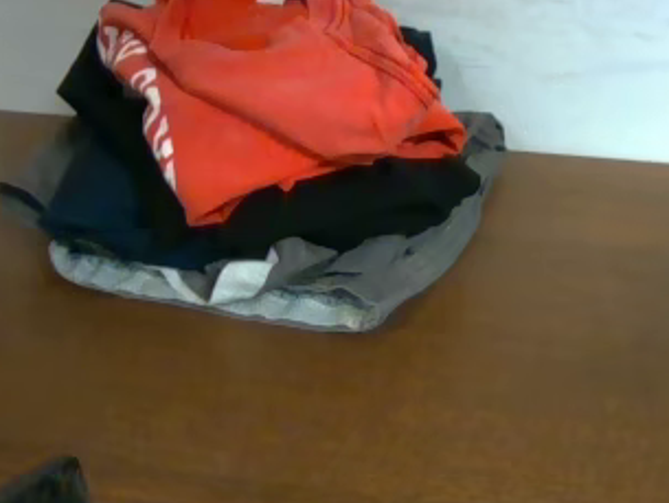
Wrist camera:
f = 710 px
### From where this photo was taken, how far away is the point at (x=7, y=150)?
65.4 cm

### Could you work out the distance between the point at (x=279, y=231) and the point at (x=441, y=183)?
10.2 cm

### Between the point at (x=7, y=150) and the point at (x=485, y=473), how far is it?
51.9 cm

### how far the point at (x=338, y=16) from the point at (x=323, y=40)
5.3 cm

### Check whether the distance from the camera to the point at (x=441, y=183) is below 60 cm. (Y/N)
Y

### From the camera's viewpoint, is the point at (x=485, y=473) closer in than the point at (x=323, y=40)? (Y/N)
Y

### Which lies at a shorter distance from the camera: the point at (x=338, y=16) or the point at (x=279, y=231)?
The point at (x=279, y=231)

